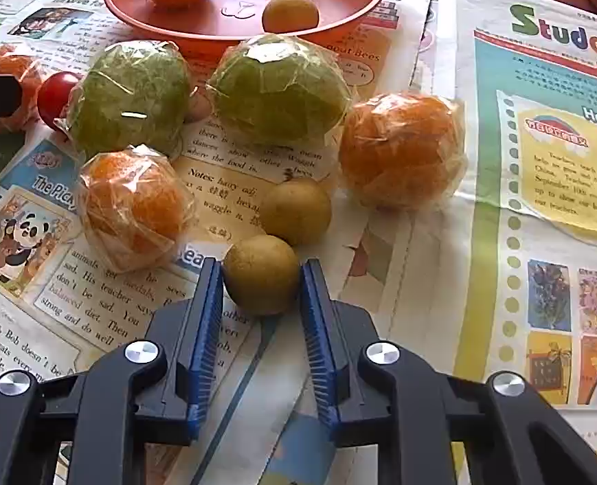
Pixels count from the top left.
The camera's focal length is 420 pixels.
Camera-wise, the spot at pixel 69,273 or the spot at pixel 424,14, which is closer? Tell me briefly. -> It looks like the spot at pixel 69,273 is nearer.
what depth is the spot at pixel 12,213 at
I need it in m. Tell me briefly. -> Roughly 0.145m.
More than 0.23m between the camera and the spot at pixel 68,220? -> no
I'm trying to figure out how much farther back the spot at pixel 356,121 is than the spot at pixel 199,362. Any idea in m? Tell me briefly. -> 0.043m farther.
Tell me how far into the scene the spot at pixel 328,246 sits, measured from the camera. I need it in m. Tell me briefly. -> Roughly 0.143m from the viewpoint.
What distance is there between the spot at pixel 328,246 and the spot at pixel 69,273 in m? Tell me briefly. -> Approximately 0.092m.
